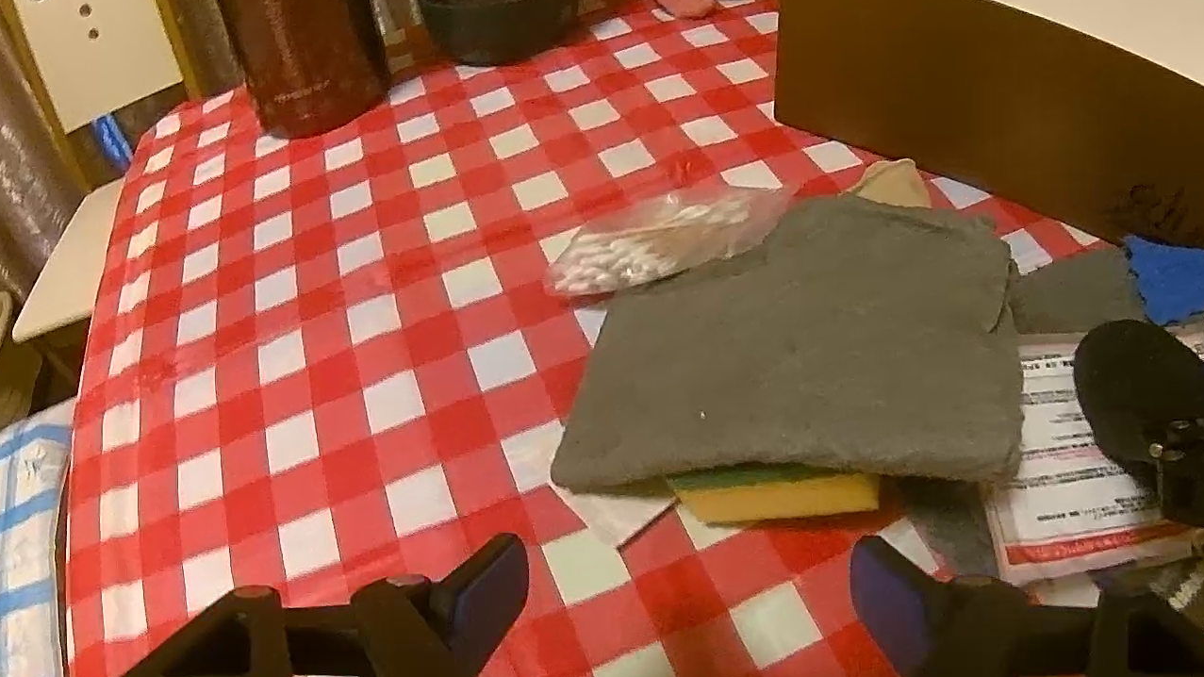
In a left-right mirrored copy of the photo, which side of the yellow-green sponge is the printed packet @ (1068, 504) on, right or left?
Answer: Left.
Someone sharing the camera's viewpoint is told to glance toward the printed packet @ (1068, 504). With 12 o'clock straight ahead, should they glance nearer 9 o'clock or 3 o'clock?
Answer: 3 o'clock.
